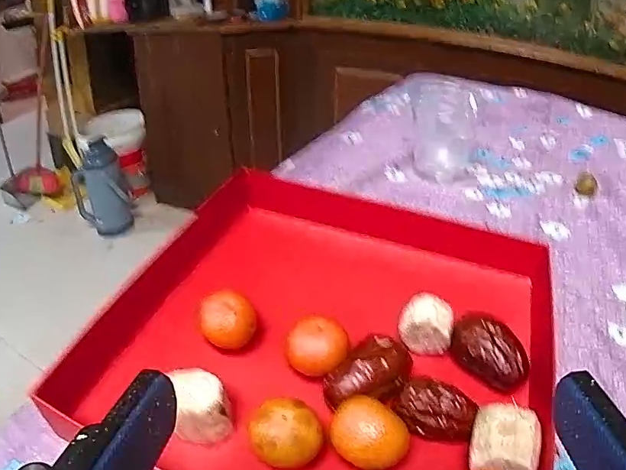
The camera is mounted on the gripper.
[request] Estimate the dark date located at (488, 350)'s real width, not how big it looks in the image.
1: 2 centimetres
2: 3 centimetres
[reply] 2: 3 centimetres
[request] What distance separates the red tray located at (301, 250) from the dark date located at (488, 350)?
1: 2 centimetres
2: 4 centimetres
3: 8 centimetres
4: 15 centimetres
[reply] 4: 15 centimetres
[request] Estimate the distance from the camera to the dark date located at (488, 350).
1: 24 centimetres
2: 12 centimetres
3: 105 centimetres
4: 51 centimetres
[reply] 1: 24 centimetres
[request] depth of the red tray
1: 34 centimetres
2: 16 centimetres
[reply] 1: 34 centimetres
